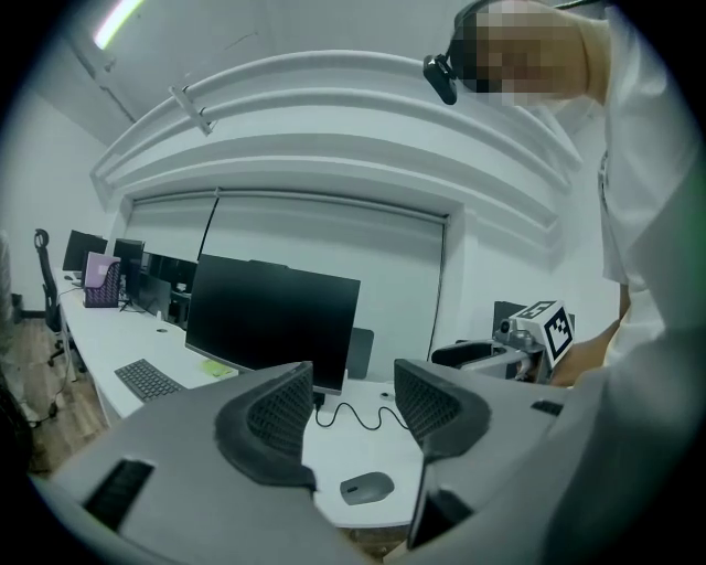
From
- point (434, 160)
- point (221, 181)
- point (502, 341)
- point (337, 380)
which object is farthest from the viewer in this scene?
point (221, 181)

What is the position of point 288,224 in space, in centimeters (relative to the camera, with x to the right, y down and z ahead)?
(-44.6, -39.1, 105.0)

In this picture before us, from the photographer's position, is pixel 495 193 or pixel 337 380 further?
pixel 495 193

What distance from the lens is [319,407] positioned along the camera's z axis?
468mm

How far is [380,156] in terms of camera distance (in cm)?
88.5

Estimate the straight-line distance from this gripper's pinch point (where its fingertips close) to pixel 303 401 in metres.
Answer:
0.049

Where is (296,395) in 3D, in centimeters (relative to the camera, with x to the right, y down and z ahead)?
(-3.1, 6.1, 7.7)

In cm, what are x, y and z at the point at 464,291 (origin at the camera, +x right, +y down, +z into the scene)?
(60.4, 5.3, 81.2)

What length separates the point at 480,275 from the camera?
0.843 metres

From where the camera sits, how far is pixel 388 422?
1.467 feet

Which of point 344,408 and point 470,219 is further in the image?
point 470,219

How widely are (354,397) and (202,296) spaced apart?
653 mm

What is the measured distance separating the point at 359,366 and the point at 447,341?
1.753 feet

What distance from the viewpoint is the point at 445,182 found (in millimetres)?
900

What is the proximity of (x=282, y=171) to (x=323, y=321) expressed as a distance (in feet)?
3.177

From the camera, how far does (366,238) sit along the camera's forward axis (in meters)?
1.048

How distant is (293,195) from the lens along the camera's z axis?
104.0 cm

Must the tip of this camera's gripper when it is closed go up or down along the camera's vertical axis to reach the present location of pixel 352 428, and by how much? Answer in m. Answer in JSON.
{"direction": "down", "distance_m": 0.386}

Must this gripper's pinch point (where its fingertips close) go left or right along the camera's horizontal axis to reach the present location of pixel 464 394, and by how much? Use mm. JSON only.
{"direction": "right", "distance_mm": 28}

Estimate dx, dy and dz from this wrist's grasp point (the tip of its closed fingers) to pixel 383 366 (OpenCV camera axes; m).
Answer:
(0.174, 0.481, 0.863)

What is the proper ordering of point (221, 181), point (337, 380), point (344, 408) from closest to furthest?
point (337, 380)
point (344, 408)
point (221, 181)

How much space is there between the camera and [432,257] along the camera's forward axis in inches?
41.35

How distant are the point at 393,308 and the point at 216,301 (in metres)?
0.892

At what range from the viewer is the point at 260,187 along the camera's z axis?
40.45 inches

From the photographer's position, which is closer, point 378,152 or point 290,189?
point 378,152

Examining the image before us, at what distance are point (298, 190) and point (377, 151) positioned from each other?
1.922ft

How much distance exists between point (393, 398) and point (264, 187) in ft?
4.898
